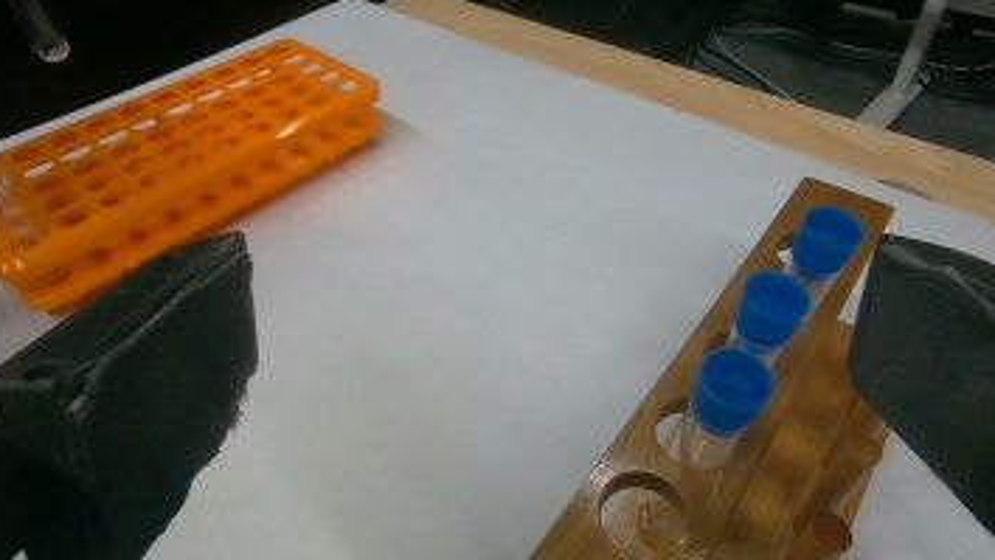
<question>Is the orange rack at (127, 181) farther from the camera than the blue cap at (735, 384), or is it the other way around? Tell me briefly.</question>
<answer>The orange rack, by depth.</answer>
